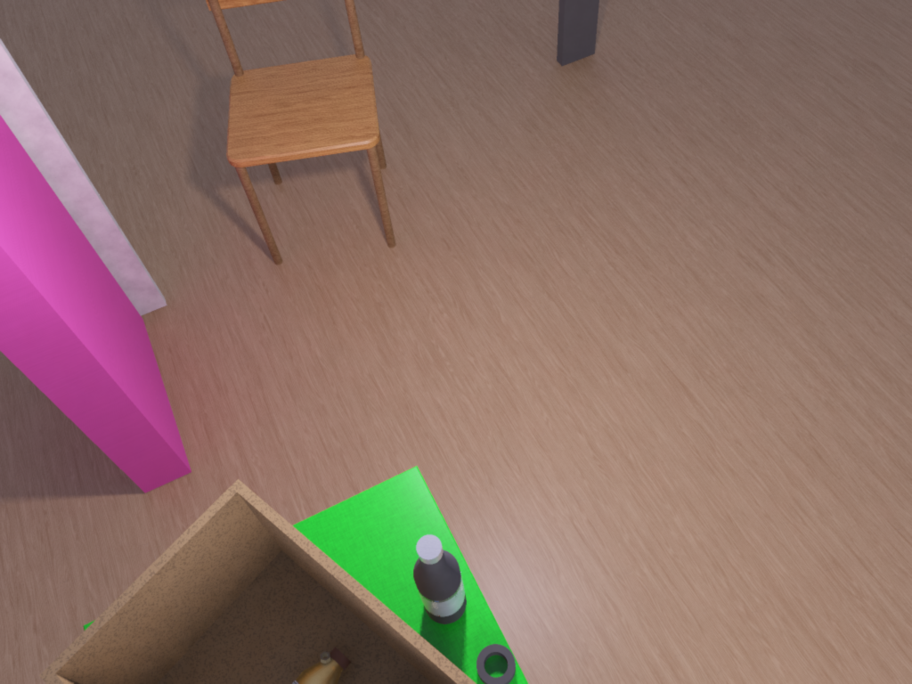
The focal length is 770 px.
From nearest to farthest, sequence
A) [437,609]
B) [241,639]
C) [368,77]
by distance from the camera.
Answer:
[437,609] → [241,639] → [368,77]

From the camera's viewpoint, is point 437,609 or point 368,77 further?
point 368,77

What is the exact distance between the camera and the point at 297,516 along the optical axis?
2.050 metres

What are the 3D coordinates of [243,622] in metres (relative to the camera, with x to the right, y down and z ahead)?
(-0.302, 0.400, 1.097)

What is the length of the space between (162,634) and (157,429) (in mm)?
1027

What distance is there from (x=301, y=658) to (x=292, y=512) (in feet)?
3.340

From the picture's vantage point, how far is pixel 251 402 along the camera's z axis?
2.261 metres

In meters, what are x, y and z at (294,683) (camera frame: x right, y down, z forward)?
(-0.211, 0.445, 1.004)

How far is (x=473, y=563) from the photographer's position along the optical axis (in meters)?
1.944

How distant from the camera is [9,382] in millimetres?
2364

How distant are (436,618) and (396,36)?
272.4cm

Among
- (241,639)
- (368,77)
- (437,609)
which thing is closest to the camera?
(437,609)

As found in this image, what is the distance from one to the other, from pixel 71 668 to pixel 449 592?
44.5cm

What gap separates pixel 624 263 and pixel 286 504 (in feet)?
4.153

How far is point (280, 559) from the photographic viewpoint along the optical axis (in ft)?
3.757

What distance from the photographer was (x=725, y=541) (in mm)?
1929

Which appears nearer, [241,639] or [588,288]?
[241,639]

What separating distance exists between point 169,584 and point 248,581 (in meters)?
0.177

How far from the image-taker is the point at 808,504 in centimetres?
196.6

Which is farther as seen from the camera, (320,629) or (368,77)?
(368,77)

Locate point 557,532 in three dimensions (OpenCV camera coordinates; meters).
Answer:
(0.261, 0.487, 1.974)

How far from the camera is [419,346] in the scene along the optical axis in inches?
91.62

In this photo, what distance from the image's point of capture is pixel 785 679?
68.63 inches
